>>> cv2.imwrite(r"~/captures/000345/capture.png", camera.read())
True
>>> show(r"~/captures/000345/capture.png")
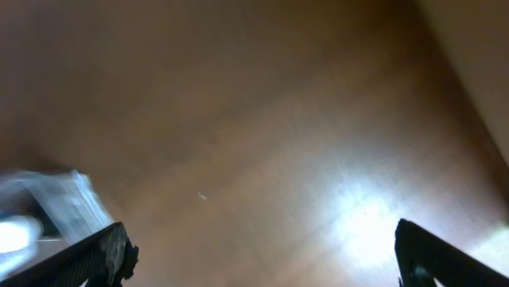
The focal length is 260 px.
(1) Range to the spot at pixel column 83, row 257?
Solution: 0.069 m.
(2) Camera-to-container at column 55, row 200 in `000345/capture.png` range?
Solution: 0.275 m.
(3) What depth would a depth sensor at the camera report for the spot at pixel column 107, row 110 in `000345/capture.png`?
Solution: 0.347 m.
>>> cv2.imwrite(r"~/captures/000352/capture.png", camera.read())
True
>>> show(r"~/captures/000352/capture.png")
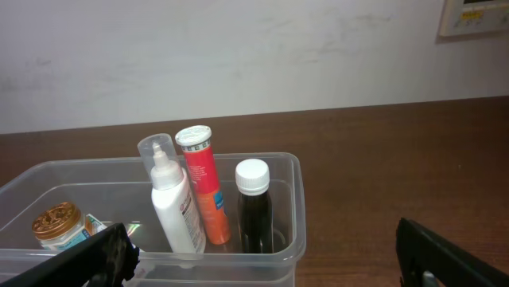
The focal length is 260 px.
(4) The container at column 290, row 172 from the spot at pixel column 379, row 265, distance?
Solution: 0.131 m.
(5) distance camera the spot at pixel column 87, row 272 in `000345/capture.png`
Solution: 0.070 m.
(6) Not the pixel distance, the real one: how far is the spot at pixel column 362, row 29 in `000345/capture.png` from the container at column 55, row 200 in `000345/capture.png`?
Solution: 0.459 m.
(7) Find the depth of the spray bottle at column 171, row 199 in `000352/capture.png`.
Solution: 0.230 m.
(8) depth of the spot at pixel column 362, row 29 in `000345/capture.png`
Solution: 0.389 m.
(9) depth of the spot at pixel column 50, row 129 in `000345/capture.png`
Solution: 0.338 m.
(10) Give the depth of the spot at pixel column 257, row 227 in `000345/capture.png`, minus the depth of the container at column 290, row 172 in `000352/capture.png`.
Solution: 0.122 m.
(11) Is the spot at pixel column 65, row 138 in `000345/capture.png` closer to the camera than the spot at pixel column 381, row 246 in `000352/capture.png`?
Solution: No.
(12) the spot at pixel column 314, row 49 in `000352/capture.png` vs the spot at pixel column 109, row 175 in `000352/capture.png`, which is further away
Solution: The spot at pixel column 314, row 49 in `000352/capture.png`.
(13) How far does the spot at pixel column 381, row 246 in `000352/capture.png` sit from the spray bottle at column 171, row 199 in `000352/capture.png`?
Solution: 0.224 m.
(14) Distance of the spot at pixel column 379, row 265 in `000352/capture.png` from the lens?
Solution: 0.258 m.
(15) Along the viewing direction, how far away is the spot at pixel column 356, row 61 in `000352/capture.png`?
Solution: 0.552 m.
